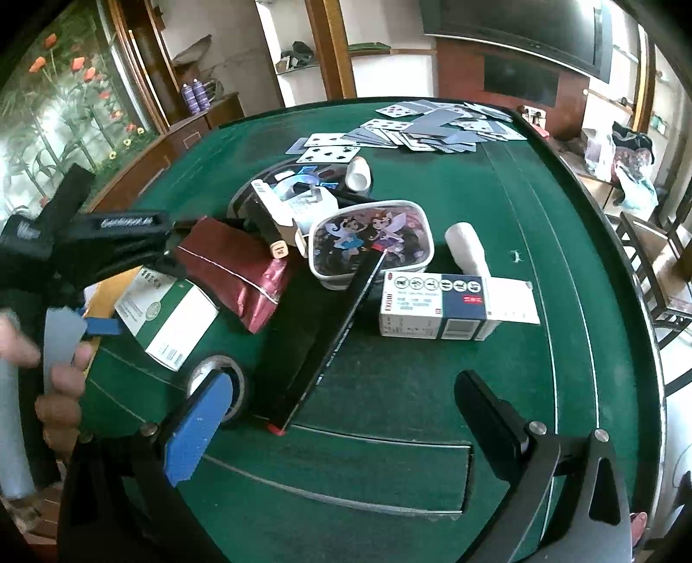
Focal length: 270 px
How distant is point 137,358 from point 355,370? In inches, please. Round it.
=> 9 in
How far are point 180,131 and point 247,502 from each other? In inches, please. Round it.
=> 65 in
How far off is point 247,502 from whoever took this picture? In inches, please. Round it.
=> 5 in
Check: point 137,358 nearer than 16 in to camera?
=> yes
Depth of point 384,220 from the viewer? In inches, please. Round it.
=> 8 in
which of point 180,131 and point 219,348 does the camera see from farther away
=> point 180,131
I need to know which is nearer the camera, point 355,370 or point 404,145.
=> point 355,370
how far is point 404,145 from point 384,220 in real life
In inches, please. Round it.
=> 9 in
